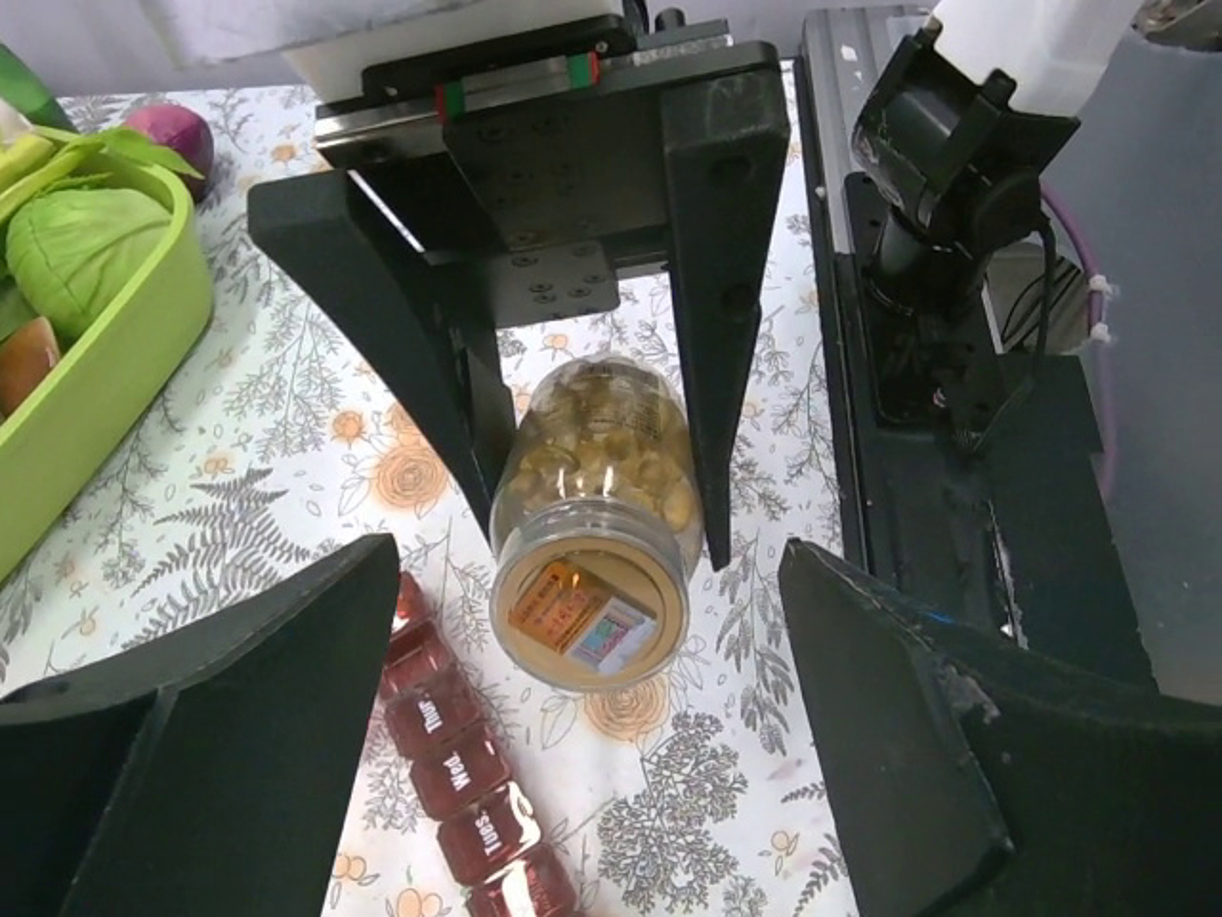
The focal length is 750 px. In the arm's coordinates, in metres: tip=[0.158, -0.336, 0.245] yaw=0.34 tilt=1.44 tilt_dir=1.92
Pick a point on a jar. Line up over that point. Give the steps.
Jar: pixel (596, 507)
Where the gripper would land: (589, 555)
Error right in the image ≈ 0.001 m
Error up in the image ≈ 0.009 m
Image right, in the arm's axes = (cos(yaw), sin(yaw)) = (cos(0.34), sin(0.34)) = (0.943, 0.333)
Image up, in the arm's axes = (-sin(yaw), cos(yaw)) = (-0.333, 0.943)
Move = error right × image right + error up × image up = 0.001 × (0.943, 0.333) + 0.009 × (-0.333, 0.943) = (-0.002, 0.009) m
New position = tip + move = (0.158, -0.336) + (-0.002, 0.009) = (0.156, -0.327) m
Distance to move = √((-0.002)² + 0.009²) = 0.009 m
Lined up before moving (within 0.02 m)? 0.009 < 0.02, so yes
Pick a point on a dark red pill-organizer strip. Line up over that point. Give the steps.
Dark red pill-organizer strip: pixel (489, 835)
Where the gripper would land: (589, 555)
Error right in the image ≈ -0.061 m
Error up in the image ≈ -0.031 m
Image right, in the arm's axes = (cos(yaw), sin(yaw)) = (cos(0.34), sin(0.34)) = (0.943, 0.333)
Image up, in the arm's axes = (-sin(yaw), cos(yaw)) = (-0.333, 0.943)
Move = error right × image right + error up × image up = -0.061 × (0.943, 0.333) + (-0.031) × (-0.333, 0.943) = (-0.047, -0.050) m
New position = tip + move = (0.158, -0.336) + (-0.047, -0.050) = (0.111, -0.386) m
Distance to move = √((-0.047)² + (-0.050)²) = 0.069 m
Lined up before moving (within 0.02 m)? 0.069 ≥ 0.02, so no
